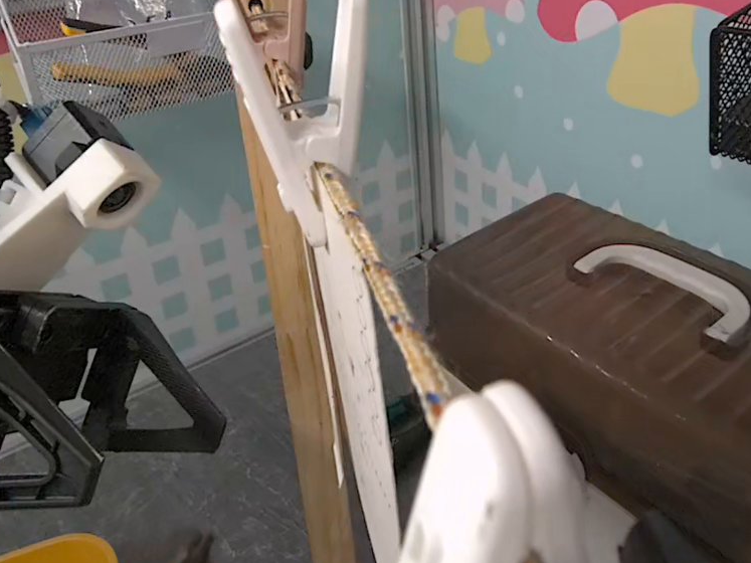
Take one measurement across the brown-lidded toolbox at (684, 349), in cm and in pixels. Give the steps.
Actual size ~ 18.5 cm
Edge pixels: (604, 491), (733, 264)
Size in pixels = sqrt((733 - 604)**2 + (491 - 264)**2) = 261 px
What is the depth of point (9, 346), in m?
0.291
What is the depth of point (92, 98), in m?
0.590
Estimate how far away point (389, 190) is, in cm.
100.3
